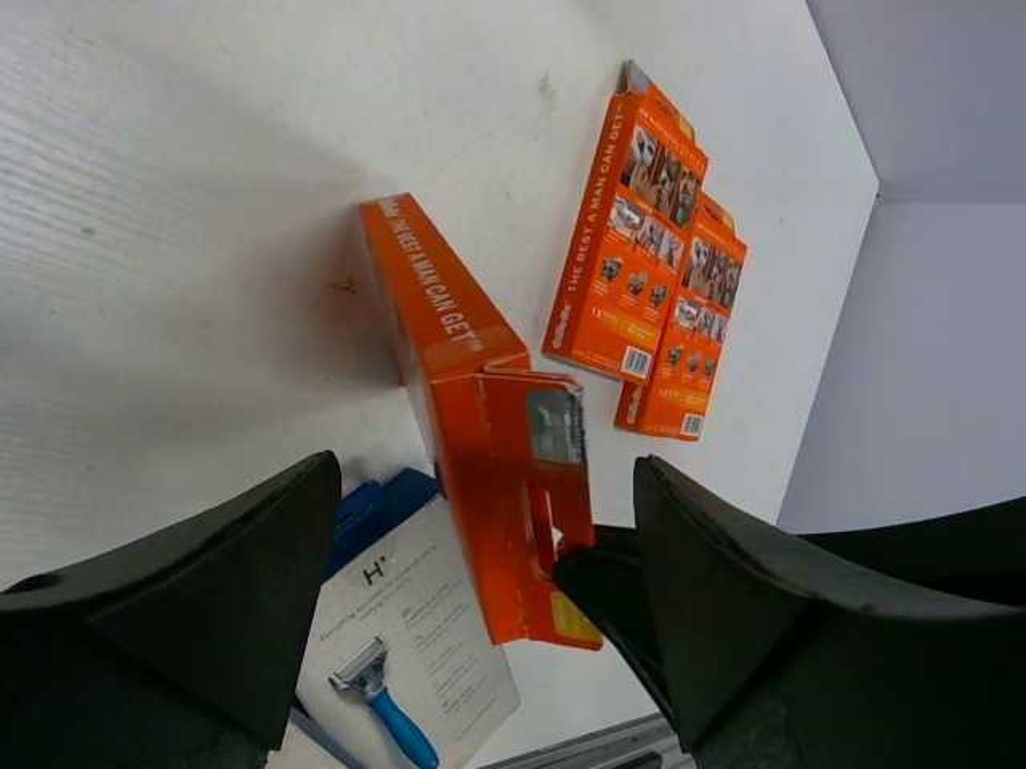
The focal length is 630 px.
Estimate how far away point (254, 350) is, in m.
0.27
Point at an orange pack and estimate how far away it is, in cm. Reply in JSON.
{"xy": [626, 257], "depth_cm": 41.2}
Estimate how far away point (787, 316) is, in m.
0.69
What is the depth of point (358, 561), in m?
0.29
